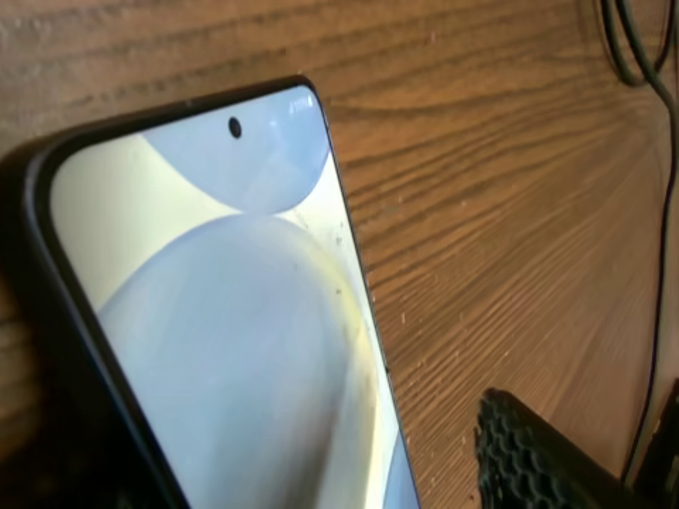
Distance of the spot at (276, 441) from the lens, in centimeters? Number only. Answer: 9.5
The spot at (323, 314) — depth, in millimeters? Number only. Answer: 104
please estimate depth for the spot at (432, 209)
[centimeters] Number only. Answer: 15.1
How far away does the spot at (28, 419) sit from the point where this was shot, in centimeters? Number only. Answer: 7.5
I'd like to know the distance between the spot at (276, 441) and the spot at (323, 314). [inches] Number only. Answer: 1.1
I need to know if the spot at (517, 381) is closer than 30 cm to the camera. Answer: Yes.
